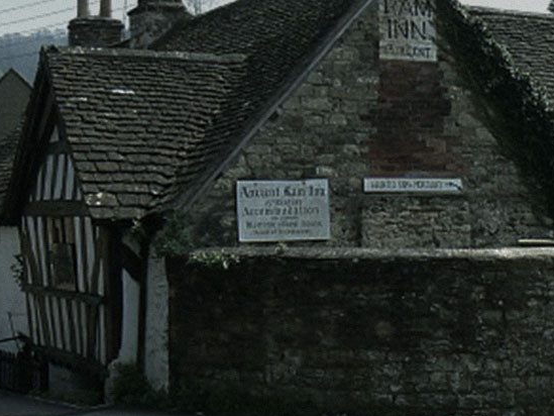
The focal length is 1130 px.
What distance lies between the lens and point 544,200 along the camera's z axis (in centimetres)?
1920

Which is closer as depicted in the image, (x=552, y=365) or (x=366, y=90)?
(x=552, y=365)

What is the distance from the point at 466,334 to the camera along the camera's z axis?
13.8 metres

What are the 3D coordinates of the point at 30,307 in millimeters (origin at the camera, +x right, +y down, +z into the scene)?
(-4432, 1791, 21064)

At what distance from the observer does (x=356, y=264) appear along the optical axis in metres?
14.1

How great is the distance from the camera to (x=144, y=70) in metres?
19.6

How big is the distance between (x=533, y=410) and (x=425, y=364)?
1453mm

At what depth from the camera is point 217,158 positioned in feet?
55.5

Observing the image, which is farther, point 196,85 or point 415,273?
point 196,85

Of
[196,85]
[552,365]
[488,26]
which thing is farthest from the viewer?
[488,26]

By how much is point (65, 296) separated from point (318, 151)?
497cm

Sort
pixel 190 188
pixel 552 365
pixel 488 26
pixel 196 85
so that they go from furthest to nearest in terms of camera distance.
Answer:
1. pixel 488 26
2. pixel 196 85
3. pixel 190 188
4. pixel 552 365

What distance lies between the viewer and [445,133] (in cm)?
1842

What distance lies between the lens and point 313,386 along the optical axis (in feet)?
46.9

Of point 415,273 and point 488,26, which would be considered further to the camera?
point 488,26

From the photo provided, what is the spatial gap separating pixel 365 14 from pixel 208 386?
659 cm

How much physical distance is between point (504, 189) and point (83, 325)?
7.26 meters

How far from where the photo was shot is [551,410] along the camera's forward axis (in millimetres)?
13763

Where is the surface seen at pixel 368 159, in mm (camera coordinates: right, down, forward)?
(1462, -780, 17928)

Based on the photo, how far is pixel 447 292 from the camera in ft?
45.2

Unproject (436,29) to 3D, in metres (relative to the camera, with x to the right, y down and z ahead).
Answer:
(2.64, -2.96, 18.50)

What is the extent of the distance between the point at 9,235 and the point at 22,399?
17.1 ft

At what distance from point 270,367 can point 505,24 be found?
12.4 metres
